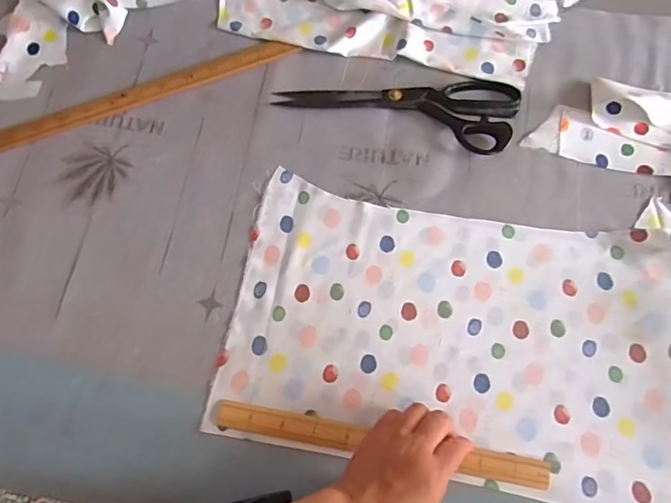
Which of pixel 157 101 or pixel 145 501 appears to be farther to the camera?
pixel 157 101

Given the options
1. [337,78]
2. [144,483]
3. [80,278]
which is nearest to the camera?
[144,483]

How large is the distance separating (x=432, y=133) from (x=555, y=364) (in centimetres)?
29.9

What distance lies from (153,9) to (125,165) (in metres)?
0.24

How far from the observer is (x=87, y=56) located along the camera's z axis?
0.68 meters

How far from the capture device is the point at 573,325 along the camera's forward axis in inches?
21.25

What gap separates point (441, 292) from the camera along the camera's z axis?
1.817ft

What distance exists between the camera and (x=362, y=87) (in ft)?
2.10

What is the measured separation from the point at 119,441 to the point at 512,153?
54.3cm

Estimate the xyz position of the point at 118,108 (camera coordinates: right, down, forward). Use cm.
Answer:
(-28.0, -18.5, 64.8)

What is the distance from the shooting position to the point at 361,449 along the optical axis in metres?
0.45

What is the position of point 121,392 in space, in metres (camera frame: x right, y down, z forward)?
(-0.227, 0.149, 0.530)

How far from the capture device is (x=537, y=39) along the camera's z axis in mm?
650

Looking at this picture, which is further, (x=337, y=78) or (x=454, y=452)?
(x=337, y=78)

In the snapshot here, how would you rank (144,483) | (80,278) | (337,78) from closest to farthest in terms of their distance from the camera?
(144,483) < (80,278) < (337,78)

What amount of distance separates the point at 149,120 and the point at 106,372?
12.49 inches

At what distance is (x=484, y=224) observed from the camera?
0.57 meters

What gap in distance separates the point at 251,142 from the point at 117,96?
0.19 meters

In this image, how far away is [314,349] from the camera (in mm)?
540

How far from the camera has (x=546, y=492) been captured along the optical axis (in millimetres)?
488

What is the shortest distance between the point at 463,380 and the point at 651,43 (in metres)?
0.50

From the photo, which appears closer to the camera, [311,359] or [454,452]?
[454,452]

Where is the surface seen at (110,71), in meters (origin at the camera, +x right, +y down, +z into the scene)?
(-0.300, -0.240, 0.666)
